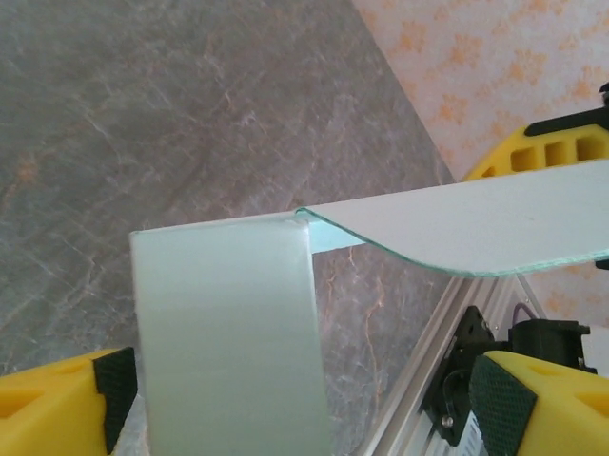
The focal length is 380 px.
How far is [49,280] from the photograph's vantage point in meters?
0.242

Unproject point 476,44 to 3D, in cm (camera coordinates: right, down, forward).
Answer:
(27.9, -29.2, 58.6)

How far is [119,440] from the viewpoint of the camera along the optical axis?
0.240 m

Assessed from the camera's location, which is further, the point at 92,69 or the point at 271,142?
the point at 271,142

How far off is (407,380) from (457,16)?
0.548 meters

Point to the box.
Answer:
(229, 332)

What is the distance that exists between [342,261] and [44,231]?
278 mm

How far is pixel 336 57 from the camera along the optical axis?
21.01 inches

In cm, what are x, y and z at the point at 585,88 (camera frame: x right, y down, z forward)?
(40.8, -20.0, 52.9)

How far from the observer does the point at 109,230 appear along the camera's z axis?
274 mm

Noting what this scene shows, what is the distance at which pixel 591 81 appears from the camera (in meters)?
0.522

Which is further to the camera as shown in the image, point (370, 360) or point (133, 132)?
point (370, 360)

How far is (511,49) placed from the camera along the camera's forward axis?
56.1cm

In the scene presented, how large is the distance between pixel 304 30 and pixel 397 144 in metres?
0.211

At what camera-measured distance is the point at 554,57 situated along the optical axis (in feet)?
1.755

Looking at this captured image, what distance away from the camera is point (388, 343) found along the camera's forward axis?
427 mm

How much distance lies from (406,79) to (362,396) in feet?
1.792

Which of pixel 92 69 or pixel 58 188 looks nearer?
pixel 58 188
